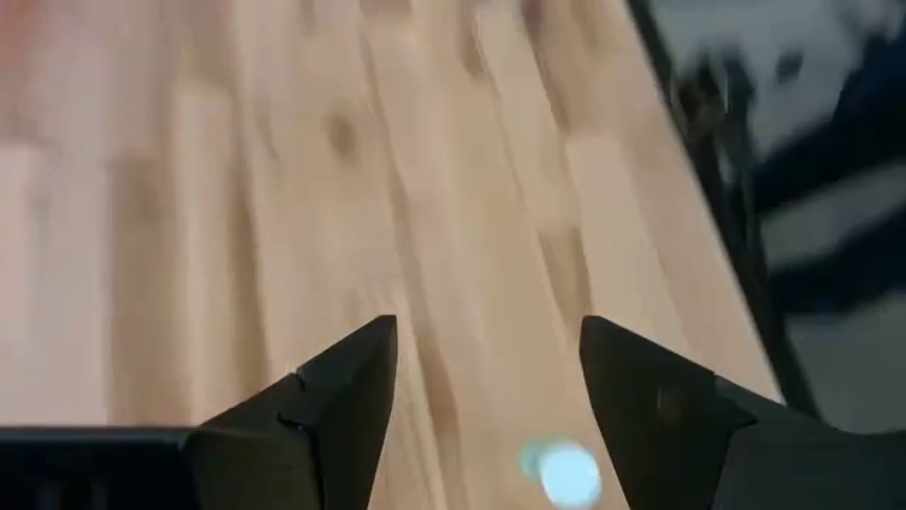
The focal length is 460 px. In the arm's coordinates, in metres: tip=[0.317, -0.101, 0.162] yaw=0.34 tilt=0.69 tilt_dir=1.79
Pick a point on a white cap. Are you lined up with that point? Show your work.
White cap: pixel (568, 472)
Where the gripper would land if lowered straight down: (443, 387)
Gap right in the image ~ 0.077 m
Gap up in the image ~ -0.049 m
Image right, in the arm's axes = (cos(yaw), sin(yaw)) = (cos(0.34), sin(0.34)) = (0.943, 0.333)
Image up, in the arm's axes = (-sin(yaw), cos(yaw)) = (-0.333, 0.943)
Move = gap right * image right + gap up * image up = 0.077 * (0.943, 0.333) + (-0.049) * (-0.333, 0.943) = (0.089, -0.021) m
Target = tip + move = (0.317, -0.101) + (0.089, -0.021) = (0.406, -0.122) m
Length of the move = sqrt(0.089**2 + (-0.021)**2) = 0.091 m
Lined up (within 0.02 m)? 0.091 >= 0.02, so no
